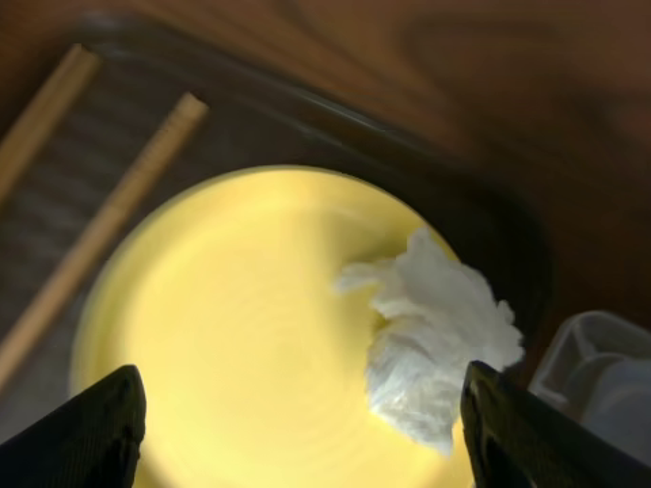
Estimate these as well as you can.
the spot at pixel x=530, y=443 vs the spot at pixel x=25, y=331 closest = spot at pixel x=530, y=443
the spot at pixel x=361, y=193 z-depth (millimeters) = 236
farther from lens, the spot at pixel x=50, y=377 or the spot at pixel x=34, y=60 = spot at pixel x=34, y=60
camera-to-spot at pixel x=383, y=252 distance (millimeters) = 242
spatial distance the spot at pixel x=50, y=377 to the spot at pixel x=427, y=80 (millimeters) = 272
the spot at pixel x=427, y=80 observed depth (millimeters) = 271
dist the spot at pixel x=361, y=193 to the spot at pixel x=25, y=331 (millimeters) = 196
